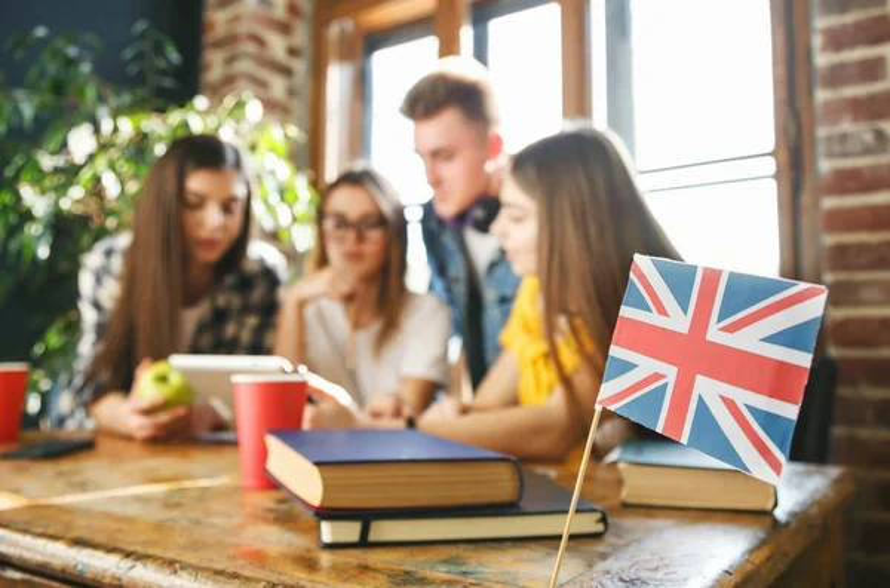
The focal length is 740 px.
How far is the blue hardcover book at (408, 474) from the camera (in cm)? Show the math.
Edge pixels: (266, 471), (520, 466)
Physical size ≈ 21.1 cm
Size in pixels = √((520 - 266)² + (471 - 466)²) = 254 px
Distance from the camera = focal length × physical size / size in pixels = 740 × 21.1 / 254 = 61.5 cm
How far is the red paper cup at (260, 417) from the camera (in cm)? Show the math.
Edge pixels: (268, 375), (269, 489)
Physical size ≈ 13.2 cm
Size in pixels = √((269 - 268)² + (489 - 375)²) = 114 px
Distance from the camera = focal length × physical size / size in pixels = 740 × 13.2 / 114 = 85.7 cm
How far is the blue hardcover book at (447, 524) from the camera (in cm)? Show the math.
Edge pixels: (310, 513), (590, 503)
Physical size ≈ 23.3 cm
Size in pixels = √((590 - 310)² + (513 - 503)²) = 280 px
Distance from the camera = focal length × physical size / size in pixels = 740 × 23.3 / 280 = 61.6 cm
